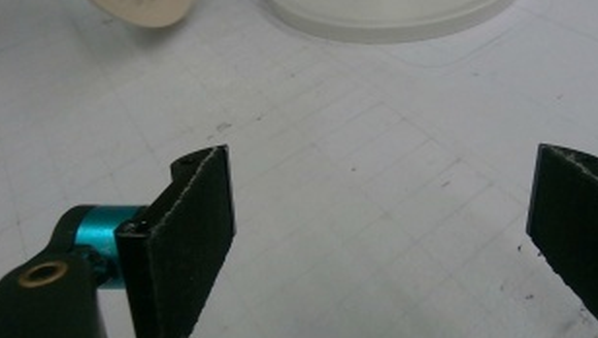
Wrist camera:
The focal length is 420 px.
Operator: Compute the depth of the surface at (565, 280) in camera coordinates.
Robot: 8.7 cm
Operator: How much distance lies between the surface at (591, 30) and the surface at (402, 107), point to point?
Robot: 13.6 cm
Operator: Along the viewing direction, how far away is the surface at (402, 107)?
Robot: 22.8 cm
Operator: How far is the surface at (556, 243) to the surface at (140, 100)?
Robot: 25.2 cm
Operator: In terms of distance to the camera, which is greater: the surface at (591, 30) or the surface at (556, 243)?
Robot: the surface at (591, 30)
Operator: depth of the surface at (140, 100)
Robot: 27.7 cm
